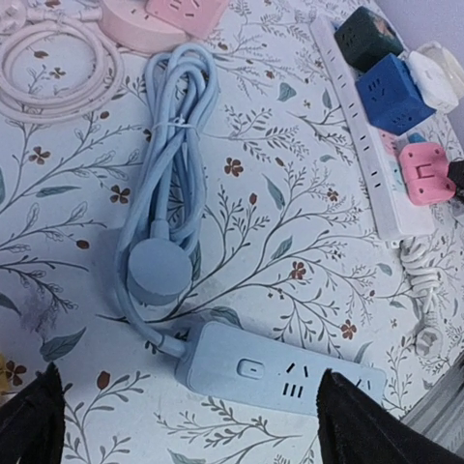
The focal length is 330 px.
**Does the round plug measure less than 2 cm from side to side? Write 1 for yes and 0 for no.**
0

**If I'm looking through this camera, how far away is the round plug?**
17.5 cm

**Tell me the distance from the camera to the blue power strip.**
18.8 cm

